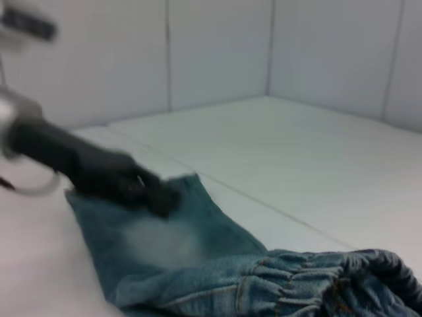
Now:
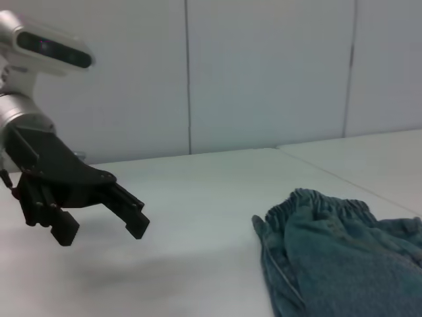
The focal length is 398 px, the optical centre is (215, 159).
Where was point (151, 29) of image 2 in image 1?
out of view
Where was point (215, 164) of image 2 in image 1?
hidden
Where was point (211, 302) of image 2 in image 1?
[15, 281]
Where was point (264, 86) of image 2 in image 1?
[89, 71]
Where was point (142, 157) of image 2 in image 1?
out of view
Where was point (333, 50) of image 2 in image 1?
[153, 37]
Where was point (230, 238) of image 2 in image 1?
[44, 222]
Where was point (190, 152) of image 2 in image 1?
hidden
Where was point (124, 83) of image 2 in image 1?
out of view
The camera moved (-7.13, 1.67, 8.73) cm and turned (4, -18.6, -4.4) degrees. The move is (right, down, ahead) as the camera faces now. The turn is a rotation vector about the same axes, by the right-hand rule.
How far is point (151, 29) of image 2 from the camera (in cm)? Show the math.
In image 1: out of view, so can't triangulate
Depth ~ 75.0 cm
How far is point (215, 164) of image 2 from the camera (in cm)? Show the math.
In image 1: hidden, so can't triangulate
Depth ~ 77.7 cm
